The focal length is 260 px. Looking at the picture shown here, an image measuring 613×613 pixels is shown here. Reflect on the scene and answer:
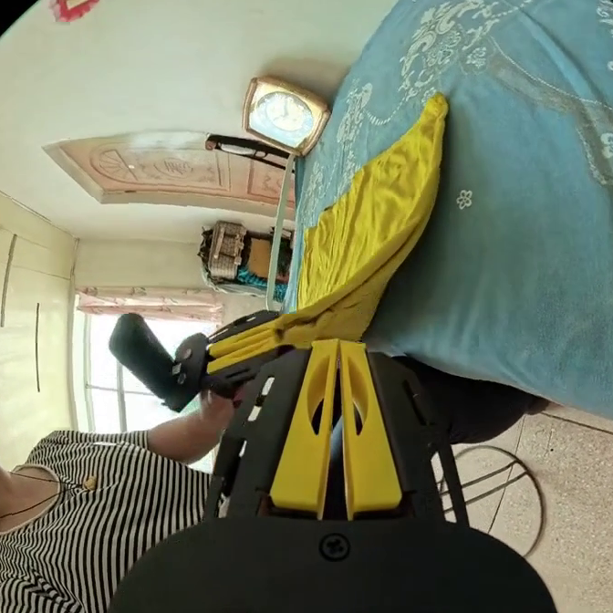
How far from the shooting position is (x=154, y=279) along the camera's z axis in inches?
113.51

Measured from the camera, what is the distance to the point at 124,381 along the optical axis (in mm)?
2958

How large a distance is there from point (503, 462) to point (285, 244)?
7.791 feet

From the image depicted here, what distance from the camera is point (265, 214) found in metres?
2.206

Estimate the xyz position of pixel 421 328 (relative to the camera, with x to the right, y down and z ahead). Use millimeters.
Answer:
(128, 22, 265)

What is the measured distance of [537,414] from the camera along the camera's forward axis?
0.442 meters

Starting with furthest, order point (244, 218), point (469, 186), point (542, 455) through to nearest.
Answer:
point (244, 218), point (542, 455), point (469, 186)

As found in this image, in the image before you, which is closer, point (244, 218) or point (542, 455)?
point (542, 455)

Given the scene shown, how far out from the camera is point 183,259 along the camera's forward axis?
2.981 metres

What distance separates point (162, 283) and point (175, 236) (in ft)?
1.868

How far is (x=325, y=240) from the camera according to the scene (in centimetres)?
66.8

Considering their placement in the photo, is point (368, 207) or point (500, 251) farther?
point (368, 207)

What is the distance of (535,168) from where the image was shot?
138 mm

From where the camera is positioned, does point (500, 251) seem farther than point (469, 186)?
No

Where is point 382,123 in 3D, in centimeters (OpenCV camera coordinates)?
(14.0, -37.8, 44.1)

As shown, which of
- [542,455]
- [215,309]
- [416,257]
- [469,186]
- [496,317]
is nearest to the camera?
[496,317]

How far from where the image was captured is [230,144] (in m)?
1.247

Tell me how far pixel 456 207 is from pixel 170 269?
3.279m

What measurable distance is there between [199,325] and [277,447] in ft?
10.776

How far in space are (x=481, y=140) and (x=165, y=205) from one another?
2440mm

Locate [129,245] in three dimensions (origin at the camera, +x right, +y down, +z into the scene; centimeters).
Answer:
(-223.0, -82.9, 282.0)

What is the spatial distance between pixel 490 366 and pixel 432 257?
134 mm

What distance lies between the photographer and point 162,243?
292.4 cm
